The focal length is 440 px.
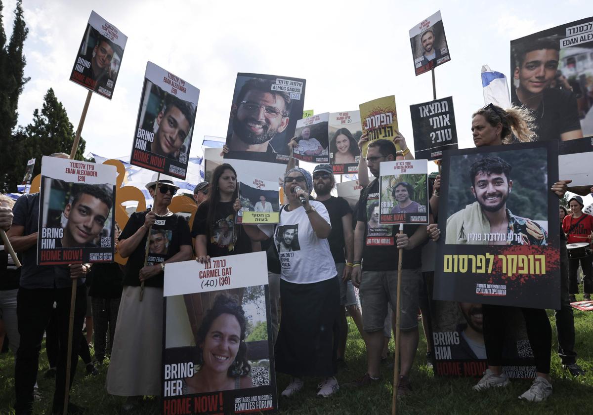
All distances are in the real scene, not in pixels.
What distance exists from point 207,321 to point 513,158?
285 cm

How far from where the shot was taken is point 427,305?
4.53 m

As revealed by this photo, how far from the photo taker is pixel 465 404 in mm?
3441

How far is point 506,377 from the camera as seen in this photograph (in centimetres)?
380

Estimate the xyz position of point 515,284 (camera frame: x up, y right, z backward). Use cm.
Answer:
(-57, 163, -328)

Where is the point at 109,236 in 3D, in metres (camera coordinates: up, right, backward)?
(-0.25, -1.60, -3.77)

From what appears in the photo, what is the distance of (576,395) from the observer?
3.47m

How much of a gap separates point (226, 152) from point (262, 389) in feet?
8.90

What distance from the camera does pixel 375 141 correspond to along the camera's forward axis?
14.9ft

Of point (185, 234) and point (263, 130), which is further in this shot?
point (263, 130)

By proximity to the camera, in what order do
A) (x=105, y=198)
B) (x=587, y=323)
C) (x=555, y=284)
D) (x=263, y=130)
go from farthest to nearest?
(x=587, y=323), (x=263, y=130), (x=105, y=198), (x=555, y=284)

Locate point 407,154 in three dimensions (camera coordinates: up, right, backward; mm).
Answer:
(579, 1214, -4801)

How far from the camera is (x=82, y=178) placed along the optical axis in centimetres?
368

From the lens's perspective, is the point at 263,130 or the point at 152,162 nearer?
the point at 152,162

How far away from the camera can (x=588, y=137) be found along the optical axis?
401cm

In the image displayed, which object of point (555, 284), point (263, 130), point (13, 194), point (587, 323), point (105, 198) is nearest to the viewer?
point (555, 284)

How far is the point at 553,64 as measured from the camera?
4.30 m

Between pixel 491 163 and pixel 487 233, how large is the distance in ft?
1.89

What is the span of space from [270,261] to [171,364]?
148 centimetres

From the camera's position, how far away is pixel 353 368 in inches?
192

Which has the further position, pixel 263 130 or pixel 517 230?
pixel 263 130

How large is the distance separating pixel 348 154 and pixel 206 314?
10.8 feet

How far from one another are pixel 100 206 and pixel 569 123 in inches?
170
